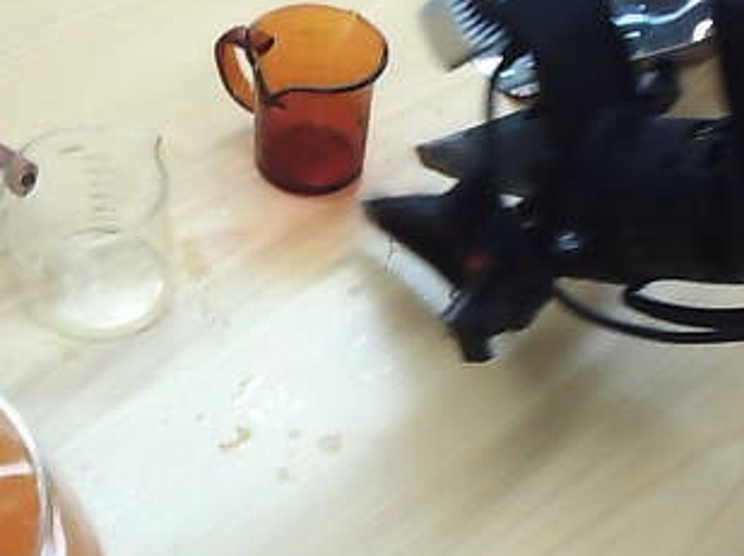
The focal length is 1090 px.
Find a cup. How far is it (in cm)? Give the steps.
Pixel: (314, 58)
Opposite edges: (282, 9), (353, 180)
Span in the image = √((353 − 282)² + (180 − 9)²) = 185 px
Actual span ≈ 7.8 cm
Depth = focal length × actual span / span in the image = 1090 × 7.8 / 185 = 46.0 cm
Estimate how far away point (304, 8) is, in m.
0.464
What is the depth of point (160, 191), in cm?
45.2
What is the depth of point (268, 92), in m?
0.442
